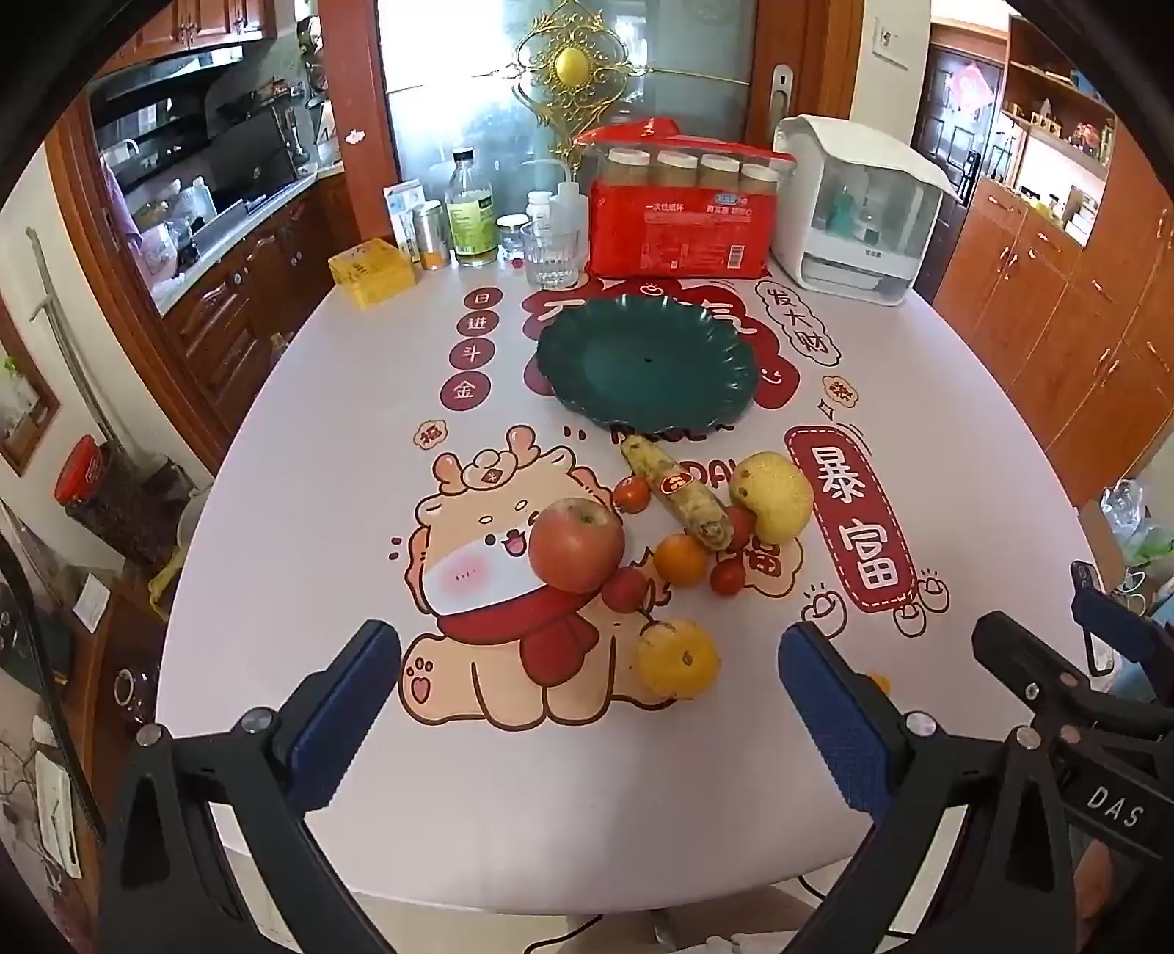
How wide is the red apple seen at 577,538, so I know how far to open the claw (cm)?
6.4 cm.

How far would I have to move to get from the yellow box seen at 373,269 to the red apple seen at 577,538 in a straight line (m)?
0.557 m.

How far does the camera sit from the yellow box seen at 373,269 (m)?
0.568 m.

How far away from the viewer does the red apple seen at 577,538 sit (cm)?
29.9 cm.

